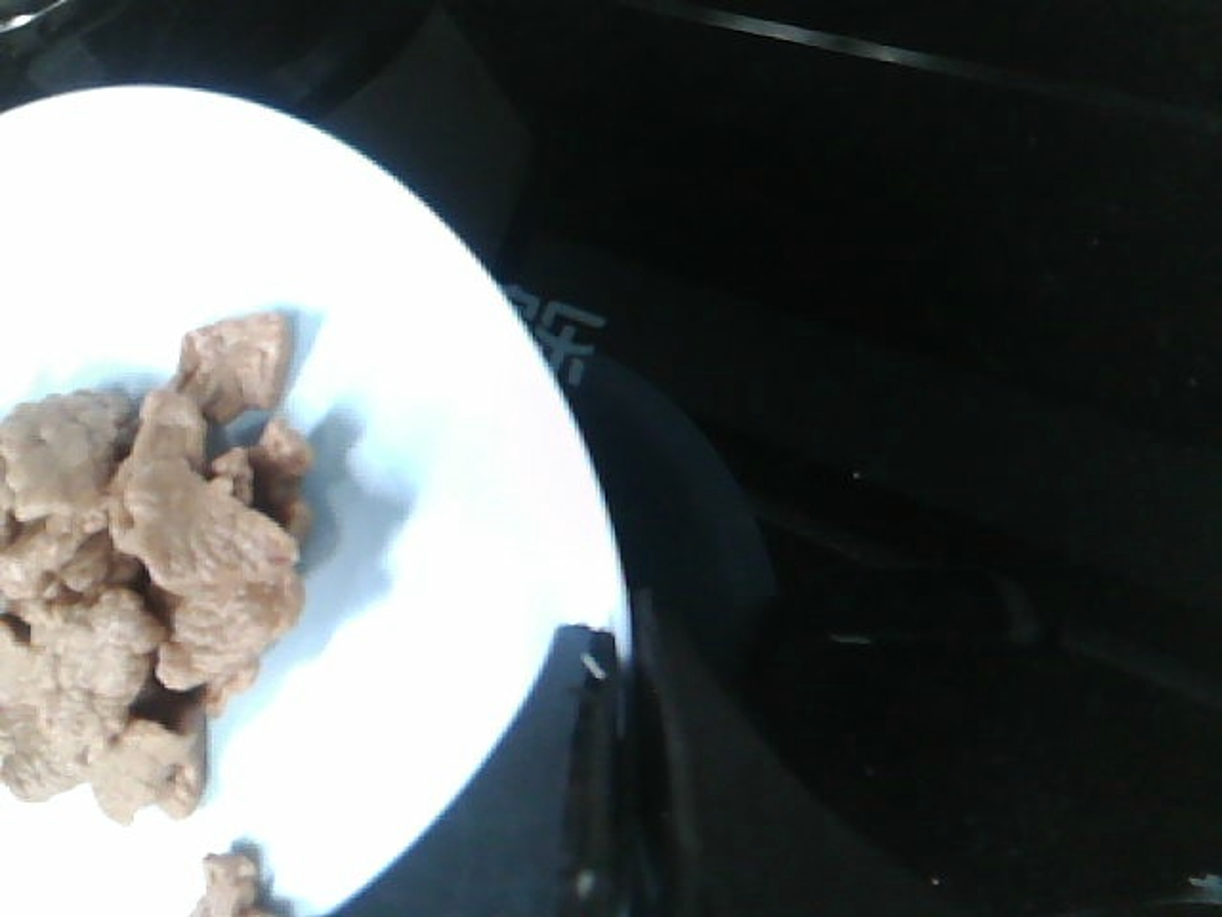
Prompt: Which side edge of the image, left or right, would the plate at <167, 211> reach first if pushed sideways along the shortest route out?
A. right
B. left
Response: B

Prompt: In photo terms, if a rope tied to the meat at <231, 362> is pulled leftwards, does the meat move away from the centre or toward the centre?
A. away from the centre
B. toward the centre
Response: A

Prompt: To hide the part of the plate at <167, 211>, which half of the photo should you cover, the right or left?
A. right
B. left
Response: B

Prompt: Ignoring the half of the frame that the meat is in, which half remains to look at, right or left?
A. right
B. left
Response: A

